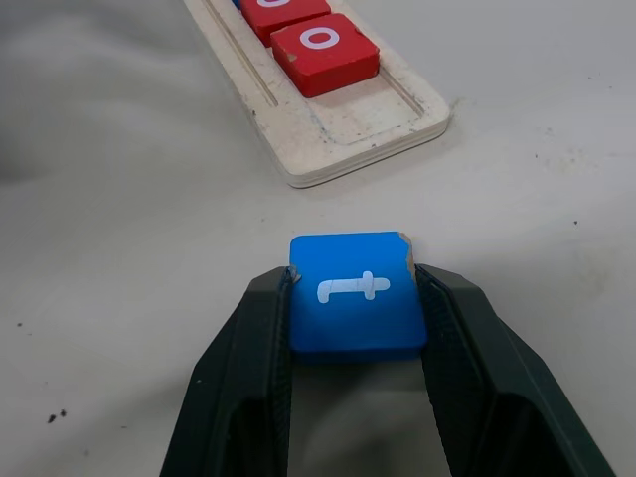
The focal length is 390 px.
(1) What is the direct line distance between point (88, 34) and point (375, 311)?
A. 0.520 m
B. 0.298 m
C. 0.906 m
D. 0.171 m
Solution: D
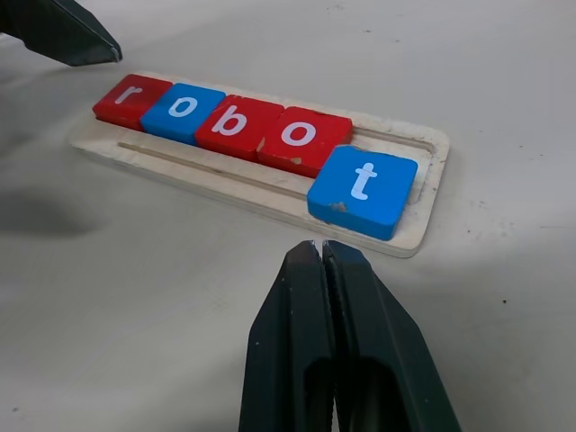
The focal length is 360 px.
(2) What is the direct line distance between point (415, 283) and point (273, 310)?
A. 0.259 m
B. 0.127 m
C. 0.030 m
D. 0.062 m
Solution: D
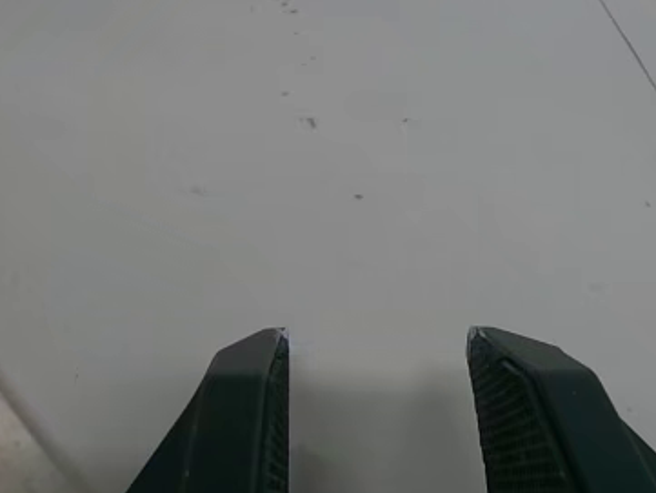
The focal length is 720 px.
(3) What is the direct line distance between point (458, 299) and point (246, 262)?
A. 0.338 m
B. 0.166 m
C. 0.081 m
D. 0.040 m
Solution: D
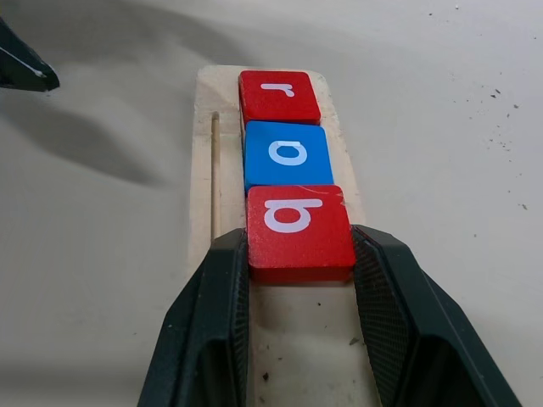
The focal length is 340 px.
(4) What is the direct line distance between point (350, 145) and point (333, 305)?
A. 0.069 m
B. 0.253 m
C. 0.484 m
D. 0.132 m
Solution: A
